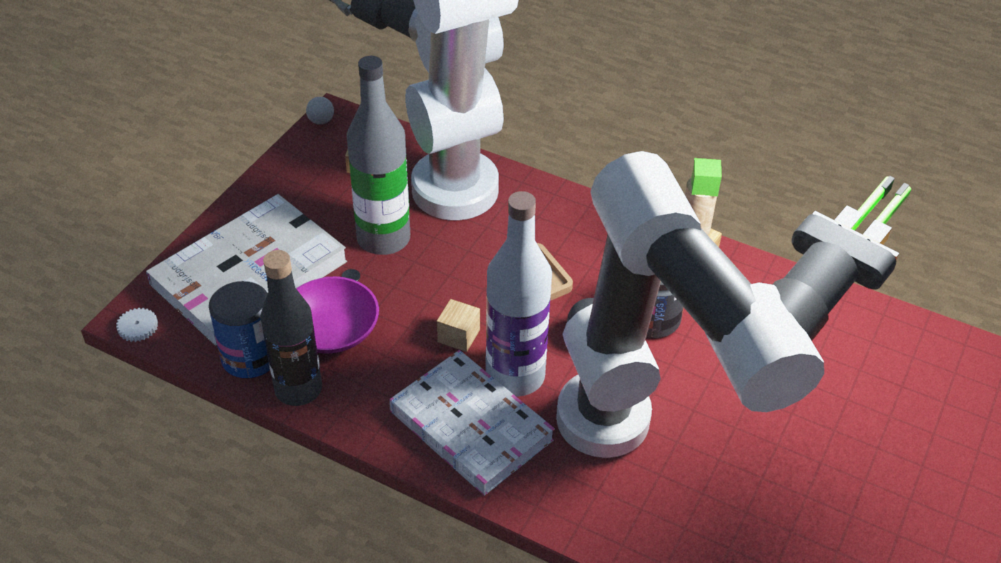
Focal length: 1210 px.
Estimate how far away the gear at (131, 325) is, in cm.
147.6
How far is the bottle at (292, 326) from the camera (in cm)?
137.6
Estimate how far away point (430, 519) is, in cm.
241.0
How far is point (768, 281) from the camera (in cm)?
167.4
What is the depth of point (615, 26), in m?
3.58
